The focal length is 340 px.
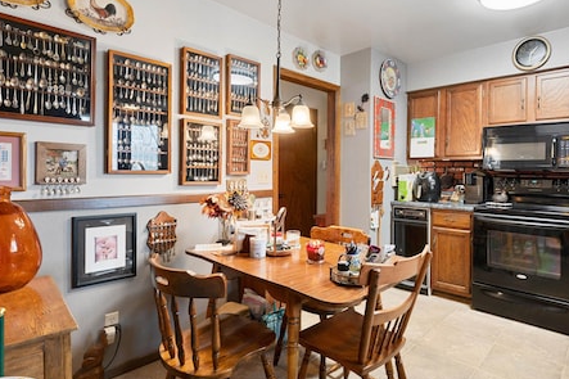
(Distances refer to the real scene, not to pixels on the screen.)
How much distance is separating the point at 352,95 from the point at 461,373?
8.54ft

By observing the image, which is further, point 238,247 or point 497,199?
point 497,199

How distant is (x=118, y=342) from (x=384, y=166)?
2.69m

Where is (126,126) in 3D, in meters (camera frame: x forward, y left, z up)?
(2.19, 0.94, 0.39)

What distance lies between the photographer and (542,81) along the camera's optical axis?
2.75 m

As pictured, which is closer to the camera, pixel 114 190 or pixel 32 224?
pixel 32 224

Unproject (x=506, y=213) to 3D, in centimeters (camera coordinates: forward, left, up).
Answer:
(269, -194, -21)

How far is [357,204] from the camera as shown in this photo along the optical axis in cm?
340

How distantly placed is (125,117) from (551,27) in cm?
348

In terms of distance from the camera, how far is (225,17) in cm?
261

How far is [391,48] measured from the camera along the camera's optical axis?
128 inches

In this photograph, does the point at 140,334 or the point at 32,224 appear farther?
the point at 140,334

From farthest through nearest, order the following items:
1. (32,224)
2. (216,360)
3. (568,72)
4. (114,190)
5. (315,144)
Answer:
(315,144)
(568,72)
(114,190)
(32,224)
(216,360)

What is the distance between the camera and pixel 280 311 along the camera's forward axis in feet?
7.87

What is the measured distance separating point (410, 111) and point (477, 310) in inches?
87.5

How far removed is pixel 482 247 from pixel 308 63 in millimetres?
2357

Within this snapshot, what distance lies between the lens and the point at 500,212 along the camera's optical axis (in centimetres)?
273

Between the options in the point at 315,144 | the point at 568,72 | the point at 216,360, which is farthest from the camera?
the point at 315,144

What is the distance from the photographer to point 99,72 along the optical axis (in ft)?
6.90

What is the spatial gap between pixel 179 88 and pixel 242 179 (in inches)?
31.8

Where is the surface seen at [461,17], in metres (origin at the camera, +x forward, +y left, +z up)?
(2.52, -1.45, 1.41)

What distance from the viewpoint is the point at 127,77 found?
7.12 ft

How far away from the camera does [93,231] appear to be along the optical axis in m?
2.12
